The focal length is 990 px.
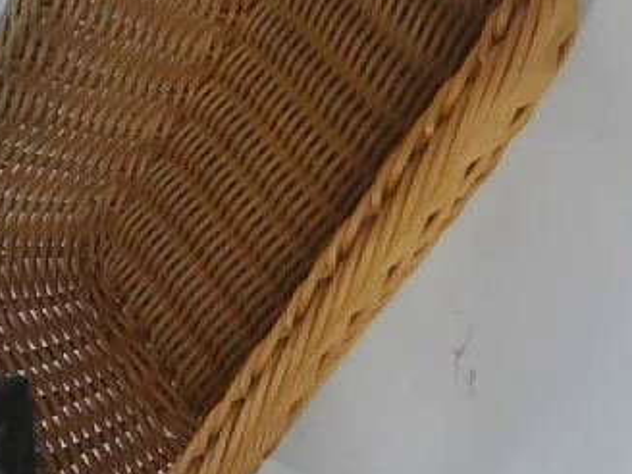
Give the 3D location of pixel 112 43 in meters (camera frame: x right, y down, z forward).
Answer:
(-0.078, -0.075, 0.380)

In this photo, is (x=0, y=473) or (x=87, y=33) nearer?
(x=0, y=473)

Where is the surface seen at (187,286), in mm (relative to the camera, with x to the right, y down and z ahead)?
(-53, 21, 409)

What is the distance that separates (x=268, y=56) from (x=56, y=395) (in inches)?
6.05

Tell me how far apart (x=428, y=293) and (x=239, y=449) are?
0.09 metres

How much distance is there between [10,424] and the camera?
0.11 m

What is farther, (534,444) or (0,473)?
(534,444)

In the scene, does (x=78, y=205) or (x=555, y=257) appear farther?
(x=78, y=205)

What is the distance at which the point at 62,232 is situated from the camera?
424mm

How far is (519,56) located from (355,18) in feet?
0.41

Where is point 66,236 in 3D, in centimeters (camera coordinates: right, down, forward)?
(-10.7, 0.0, 42.7)

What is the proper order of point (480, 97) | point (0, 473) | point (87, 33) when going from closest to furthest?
point (0, 473) → point (480, 97) → point (87, 33)

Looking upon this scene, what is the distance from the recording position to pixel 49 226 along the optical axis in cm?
41.8

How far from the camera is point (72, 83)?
382 millimetres

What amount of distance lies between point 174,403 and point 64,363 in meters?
0.05

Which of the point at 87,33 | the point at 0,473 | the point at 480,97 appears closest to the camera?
the point at 0,473

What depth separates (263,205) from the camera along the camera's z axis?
0.38 meters

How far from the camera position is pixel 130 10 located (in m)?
0.38

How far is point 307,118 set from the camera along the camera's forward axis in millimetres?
371

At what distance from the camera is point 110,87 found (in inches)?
15.39

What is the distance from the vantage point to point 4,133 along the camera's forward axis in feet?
1.25

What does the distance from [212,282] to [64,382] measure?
6.8 centimetres

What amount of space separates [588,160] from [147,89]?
0.606 ft
